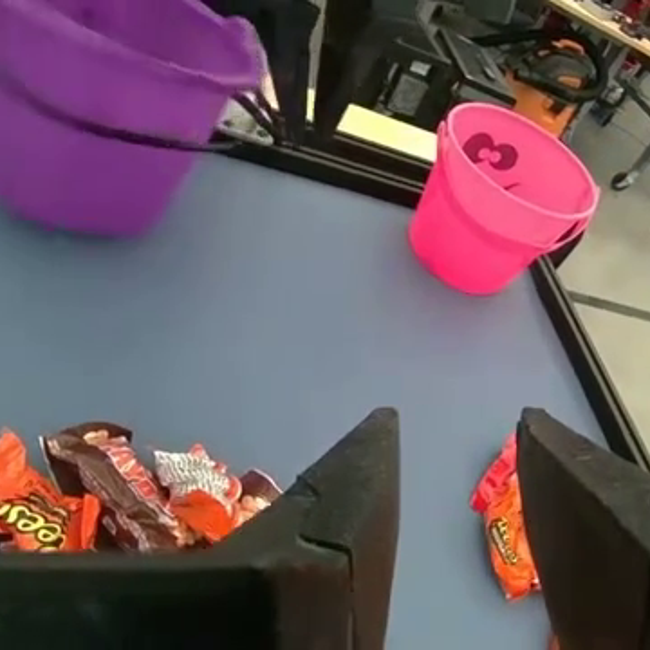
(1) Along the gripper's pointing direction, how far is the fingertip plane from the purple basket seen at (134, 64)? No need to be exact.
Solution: Approximately 20cm
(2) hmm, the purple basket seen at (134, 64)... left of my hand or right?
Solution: Left
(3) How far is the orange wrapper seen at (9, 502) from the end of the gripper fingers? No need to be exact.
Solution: Approximately 21cm
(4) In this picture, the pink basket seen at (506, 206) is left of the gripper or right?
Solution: Right
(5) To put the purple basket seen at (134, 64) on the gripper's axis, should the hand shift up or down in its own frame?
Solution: Up
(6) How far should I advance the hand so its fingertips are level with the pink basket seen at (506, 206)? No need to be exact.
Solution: Approximately 36cm
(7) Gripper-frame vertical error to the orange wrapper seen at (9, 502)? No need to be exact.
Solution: Down 9cm
